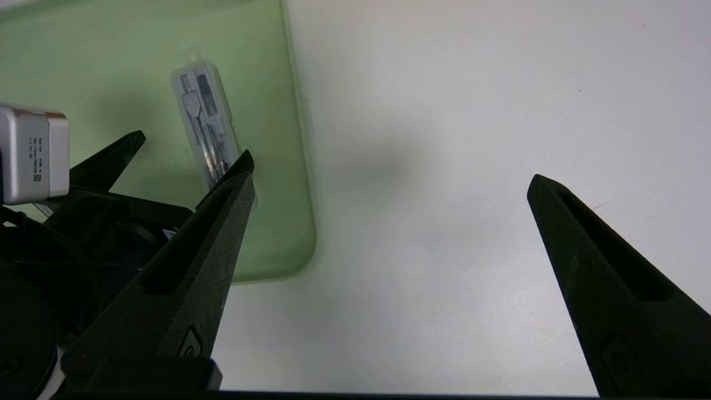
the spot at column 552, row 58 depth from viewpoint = 26.0 cm.
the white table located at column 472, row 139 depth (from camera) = 27.0 cm.
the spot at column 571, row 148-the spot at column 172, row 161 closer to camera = The spot at column 571, row 148.
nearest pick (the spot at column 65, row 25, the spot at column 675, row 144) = The spot at column 675, row 144.
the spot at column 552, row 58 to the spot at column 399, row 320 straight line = 22.6 cm.
